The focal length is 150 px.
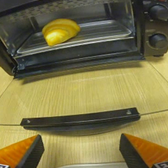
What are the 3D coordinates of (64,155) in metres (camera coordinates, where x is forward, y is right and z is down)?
(0.193, -0.027, 0.118)

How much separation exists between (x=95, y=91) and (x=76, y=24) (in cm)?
18.2

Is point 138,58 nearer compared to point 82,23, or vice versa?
point 138,58

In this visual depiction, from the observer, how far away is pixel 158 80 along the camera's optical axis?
264 millimetres

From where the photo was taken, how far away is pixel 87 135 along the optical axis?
8.33 inches

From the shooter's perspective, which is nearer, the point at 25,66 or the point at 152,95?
the point at 152,95

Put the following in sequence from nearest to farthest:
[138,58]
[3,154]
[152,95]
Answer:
[3,154] < [152,95] < [138,58]

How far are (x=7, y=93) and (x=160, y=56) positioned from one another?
0.382m

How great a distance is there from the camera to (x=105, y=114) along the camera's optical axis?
18.0 cm

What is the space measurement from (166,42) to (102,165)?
10.72 inches

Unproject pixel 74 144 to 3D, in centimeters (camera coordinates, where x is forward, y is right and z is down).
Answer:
(20.4, -1.3, 10.1)

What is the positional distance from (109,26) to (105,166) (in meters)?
0.345

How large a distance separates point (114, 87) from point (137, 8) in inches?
6.79

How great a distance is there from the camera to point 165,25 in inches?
9.20

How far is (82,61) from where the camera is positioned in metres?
0.321

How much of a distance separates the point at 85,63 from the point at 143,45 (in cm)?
12.9

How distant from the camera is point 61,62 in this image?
0.331 m

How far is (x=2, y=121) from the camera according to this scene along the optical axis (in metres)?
0.265

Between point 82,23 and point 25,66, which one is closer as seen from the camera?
point 25,66

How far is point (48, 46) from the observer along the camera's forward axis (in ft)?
0.991

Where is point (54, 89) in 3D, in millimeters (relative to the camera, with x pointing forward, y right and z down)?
(306, -61, 12)

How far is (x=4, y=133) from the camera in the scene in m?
0.240

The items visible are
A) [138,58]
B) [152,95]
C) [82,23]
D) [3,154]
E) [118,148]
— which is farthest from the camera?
[82,23]
